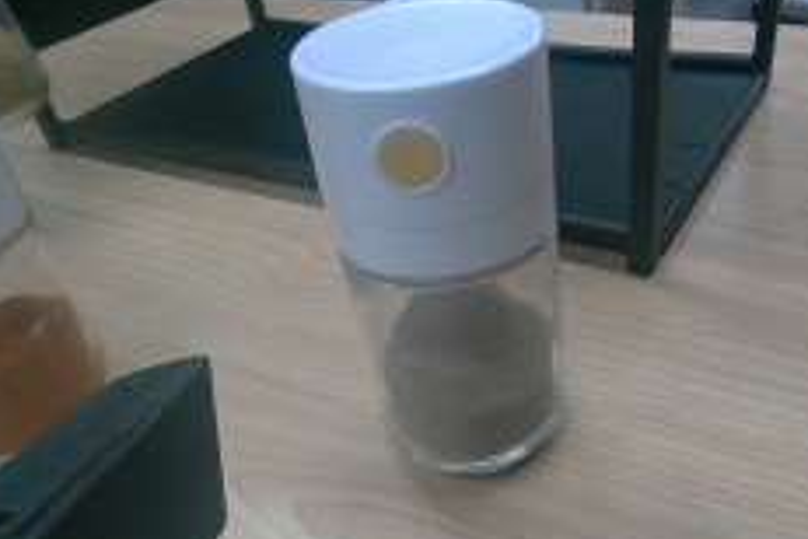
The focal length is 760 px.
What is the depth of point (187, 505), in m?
0.084
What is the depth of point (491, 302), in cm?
19.6
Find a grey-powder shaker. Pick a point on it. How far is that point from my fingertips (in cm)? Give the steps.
Where the fingertips would meet: pixel (542, 384), depth ≈ 11.2 cm
Grey-powder shaker: pixel (449, 225), depth ≈ 17.7 cm
Ahead = object depth - fingertip depth = 17.7 - 11.2 = 6.5 cm
Right of the fingertips ≈ -1.6 cm
Down from the fingertips ≈ -3.3 cm
Distance = √(ahead² + right² + down²) = √(6.5² + (-1.6)² + (-3.3)²) = 7.5 cm
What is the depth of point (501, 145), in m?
0.169
